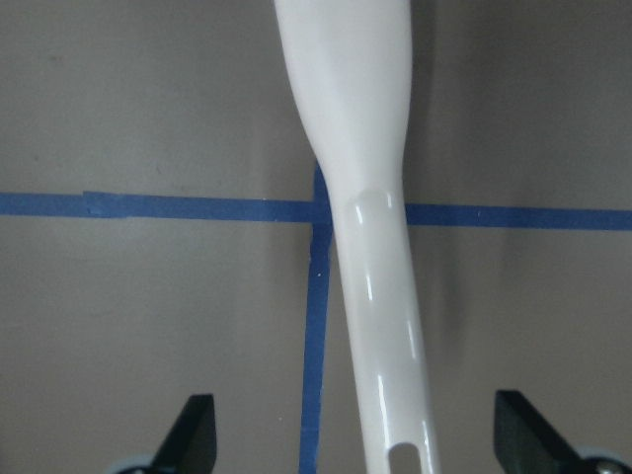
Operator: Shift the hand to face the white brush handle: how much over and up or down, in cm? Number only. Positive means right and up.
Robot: -0.4, 11.4
